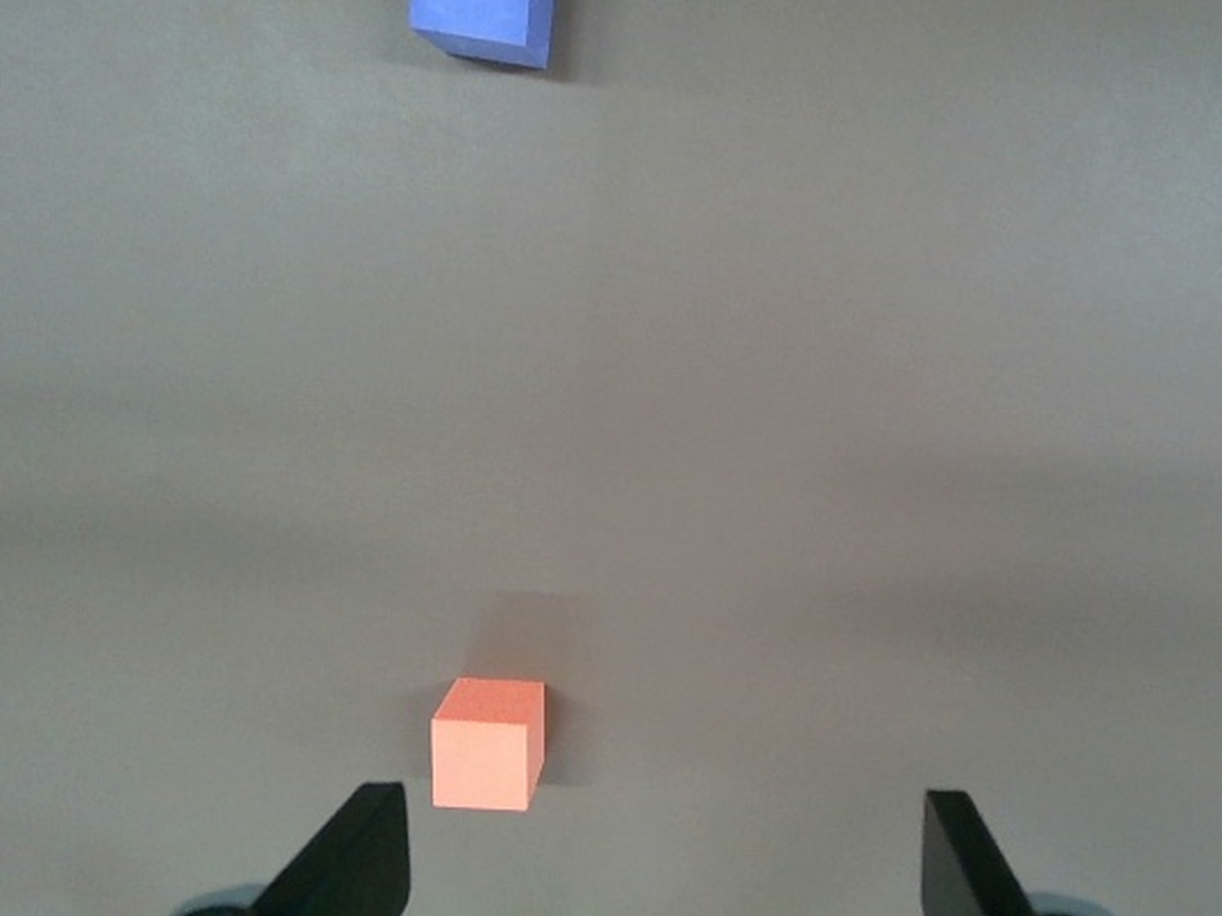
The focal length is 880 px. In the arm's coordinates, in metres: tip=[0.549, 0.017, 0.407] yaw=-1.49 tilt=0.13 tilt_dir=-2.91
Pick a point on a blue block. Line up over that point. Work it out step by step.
Blue block: pixel (481, 5)
Going straight down, the gripper lands at: (695, 426)
Gap right in the image ≈ -0.103 m
Gap up in the image ≈ 0.229 m
Image right, in the arm's axes = (cos(yaw), sin(yaw)) = (cos(-1.49), sin(-1.49)) = (0.081, -0.997)
Image up, in the arm's axes = (-sin(yaw), cos(yaw)) = (0.997, 0.081)
Move = gap right × image right + gap up × image up = -0.103 × (0.081, -0.997) + 0.229 × (0.997, 0.081) = (0.220, 0.121) m
Goal = tip + move = (0.549, 0.017) + (0.220, 0.121) = (0.769, 0.138) m
Length of the move = √(0.220² + 0.121²) = 0.251 m
Lined up before the move (within 0.02 m)? 0.251 ≥ 0.02, so no
